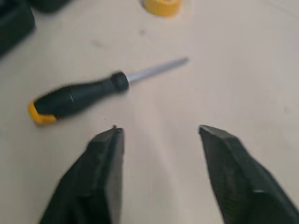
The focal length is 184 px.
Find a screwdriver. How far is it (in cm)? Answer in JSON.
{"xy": [88, 96], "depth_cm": 16.9}
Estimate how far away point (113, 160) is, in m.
0.070
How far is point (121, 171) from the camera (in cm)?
8.9
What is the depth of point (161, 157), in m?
0.161
